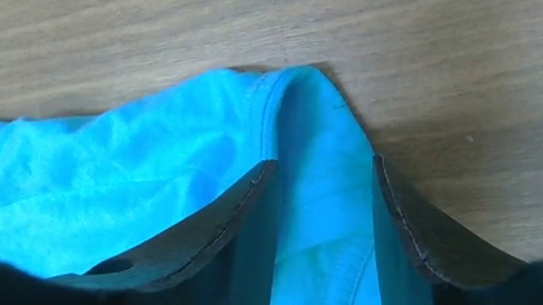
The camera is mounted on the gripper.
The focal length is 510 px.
<question>How far ahead of the fingertips is the cloth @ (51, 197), measured along the gripper's pointing direction in cm?</question>
<answer>2.6 cm.</answer>
<question>How big is the sideways gap from the hand to the cloth, and which way?
A. left: 11.6 cm B. right: 11.6 cm</question>
<answer>A</answer>
